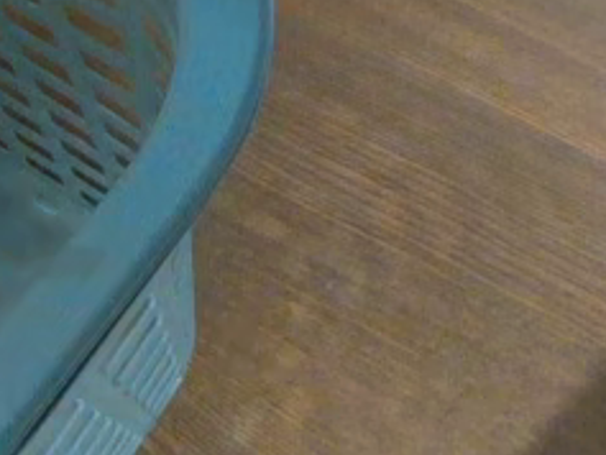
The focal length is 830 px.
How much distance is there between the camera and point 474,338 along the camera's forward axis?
43.8cm

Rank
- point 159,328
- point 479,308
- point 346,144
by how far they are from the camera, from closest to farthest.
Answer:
point 159,328, point 479,308, point 346,144

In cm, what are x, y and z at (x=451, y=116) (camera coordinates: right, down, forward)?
(8.7, -6.6, 48.7)

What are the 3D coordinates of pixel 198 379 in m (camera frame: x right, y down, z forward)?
(-0.054, 0.078, 0.433)

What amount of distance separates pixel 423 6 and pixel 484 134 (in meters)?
0.096

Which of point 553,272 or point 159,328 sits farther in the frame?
point 553,272

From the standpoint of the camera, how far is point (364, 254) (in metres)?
0.457

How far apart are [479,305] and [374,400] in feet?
0.248

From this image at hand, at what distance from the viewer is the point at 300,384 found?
43.1cm

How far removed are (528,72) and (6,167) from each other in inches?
12.00

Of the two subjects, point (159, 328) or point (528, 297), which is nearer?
point (159, 328)

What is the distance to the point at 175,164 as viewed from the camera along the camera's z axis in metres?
0.160

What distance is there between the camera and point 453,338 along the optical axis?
438 millimetres

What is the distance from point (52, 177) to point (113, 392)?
181 mm

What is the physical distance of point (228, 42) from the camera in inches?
6.67

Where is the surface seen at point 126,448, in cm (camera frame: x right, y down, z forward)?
(-7.8, 9.7, 37.1)

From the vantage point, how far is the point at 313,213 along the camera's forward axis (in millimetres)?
466

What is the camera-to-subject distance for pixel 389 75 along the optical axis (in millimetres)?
499

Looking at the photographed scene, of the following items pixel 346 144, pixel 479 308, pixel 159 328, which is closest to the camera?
pixel 159 328

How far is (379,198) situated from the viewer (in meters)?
0.469

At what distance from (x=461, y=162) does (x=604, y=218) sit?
85 mm

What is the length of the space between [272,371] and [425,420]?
81 mm
